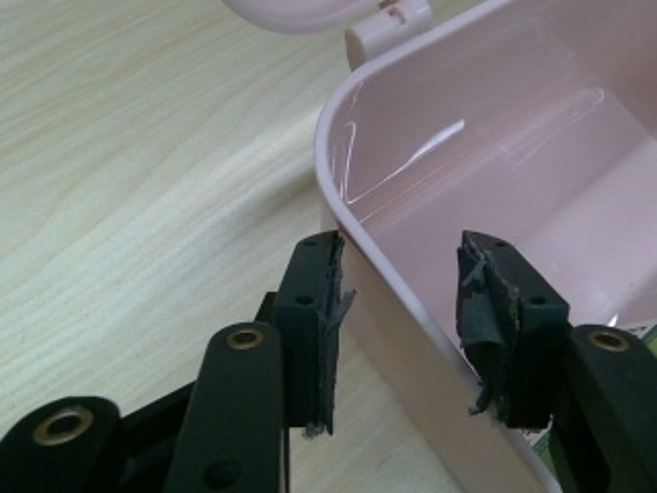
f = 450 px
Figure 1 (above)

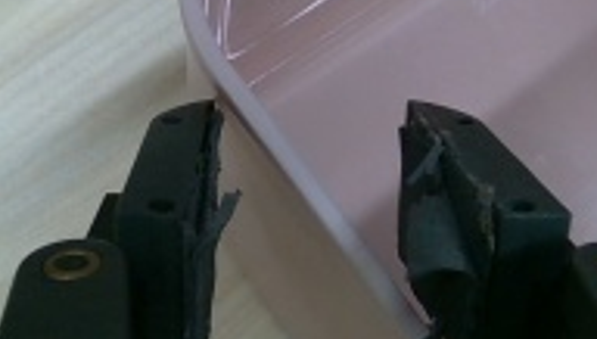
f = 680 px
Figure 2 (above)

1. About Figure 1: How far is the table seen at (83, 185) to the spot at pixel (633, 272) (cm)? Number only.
28.0
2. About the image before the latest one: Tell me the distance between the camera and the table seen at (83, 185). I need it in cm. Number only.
22.4
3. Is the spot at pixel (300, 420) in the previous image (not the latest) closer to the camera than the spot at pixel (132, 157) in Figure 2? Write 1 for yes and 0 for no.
1
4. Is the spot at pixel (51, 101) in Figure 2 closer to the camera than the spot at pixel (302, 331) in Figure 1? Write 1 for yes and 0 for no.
0
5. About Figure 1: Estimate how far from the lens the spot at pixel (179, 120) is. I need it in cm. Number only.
23.5
